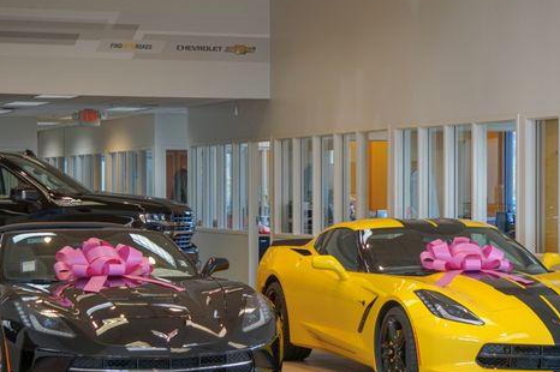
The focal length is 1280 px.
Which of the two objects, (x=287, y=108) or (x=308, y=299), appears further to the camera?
(x=287, y=108)

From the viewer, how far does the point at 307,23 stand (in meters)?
18.4

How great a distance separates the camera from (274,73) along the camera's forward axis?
64.1ft

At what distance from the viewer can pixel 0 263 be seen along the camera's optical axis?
28.2ft

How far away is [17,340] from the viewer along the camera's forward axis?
24.5 ft

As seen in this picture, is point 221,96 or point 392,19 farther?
point 221,96

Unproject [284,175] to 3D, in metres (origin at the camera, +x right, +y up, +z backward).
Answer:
(0.06, 0.16, -19.52)

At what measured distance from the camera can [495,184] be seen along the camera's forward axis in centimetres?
1392

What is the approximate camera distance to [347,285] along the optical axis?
9413 mm

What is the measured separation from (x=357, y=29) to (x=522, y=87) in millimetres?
4144

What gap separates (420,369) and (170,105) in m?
14.1

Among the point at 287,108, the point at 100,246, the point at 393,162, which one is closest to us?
the point at 100,246

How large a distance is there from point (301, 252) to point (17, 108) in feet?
61.8

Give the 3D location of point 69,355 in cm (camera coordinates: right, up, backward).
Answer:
(-121, -97, -733)

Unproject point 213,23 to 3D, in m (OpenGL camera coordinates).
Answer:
(-1.00, 2.43, -19.21)

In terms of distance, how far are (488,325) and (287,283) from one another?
8.53 ft

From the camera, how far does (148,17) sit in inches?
744

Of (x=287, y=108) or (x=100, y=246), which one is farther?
(x=287, y=108)

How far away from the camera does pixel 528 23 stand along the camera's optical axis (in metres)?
13.1

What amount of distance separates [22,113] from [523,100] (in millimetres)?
19334

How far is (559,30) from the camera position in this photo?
1258 cm

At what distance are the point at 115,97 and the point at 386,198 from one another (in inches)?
202

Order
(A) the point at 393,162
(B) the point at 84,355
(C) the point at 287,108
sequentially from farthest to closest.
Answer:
(C) the point at 287,108, (A) the point at 393,162, (B) the point at 84,355
